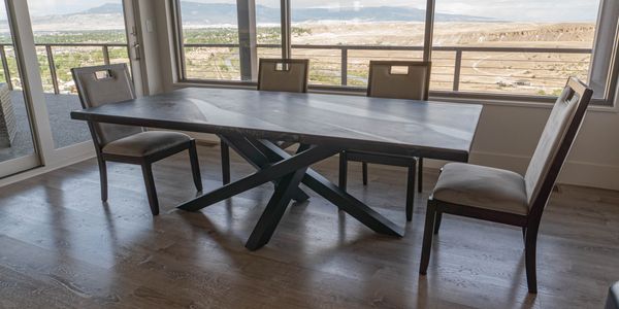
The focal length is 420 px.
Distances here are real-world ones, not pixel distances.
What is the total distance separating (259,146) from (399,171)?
141 centimetres

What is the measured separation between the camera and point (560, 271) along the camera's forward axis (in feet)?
6.73

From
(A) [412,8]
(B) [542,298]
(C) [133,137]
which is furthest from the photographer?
(A) [412,8]

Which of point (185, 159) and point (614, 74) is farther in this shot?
point (185, 159)

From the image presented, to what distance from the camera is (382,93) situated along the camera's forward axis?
3020 mm

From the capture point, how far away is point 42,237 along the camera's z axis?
2426 millimetres

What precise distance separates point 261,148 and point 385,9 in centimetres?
186

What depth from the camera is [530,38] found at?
3256 millimetres

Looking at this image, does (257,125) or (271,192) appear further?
(271,192)

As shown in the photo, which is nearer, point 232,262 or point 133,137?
point 232,262

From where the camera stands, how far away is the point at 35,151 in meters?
3.49

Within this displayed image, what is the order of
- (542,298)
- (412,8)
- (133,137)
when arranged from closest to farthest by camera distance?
(542,298) < (133,137) < (412,8)

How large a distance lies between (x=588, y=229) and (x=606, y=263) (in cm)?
40

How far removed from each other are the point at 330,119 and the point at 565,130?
1007mm

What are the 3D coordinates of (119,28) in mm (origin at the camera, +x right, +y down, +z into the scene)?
(-1874, -1244, 4180)

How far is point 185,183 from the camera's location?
10.7ft

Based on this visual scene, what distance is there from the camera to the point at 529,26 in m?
3.21

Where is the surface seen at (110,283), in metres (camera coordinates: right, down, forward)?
(-0.92, 0.60, 1.97)

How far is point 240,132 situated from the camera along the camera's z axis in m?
1.99

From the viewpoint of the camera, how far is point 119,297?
1874 mm

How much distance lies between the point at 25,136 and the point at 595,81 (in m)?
4.43

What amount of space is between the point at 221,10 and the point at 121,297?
3206 mm

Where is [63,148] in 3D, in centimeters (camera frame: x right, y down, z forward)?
(-215, -5, 371)
